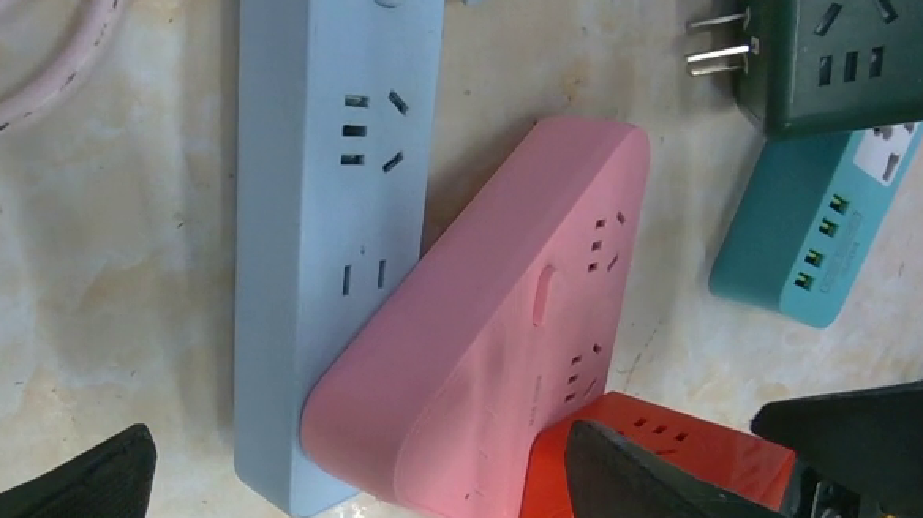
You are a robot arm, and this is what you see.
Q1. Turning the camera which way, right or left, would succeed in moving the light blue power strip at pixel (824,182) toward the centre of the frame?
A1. right

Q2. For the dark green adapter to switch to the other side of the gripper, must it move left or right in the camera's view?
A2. left

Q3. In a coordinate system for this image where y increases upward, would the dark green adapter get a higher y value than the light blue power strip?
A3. yes

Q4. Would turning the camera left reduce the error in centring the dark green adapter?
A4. no

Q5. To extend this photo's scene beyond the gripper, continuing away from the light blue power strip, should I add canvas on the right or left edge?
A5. left

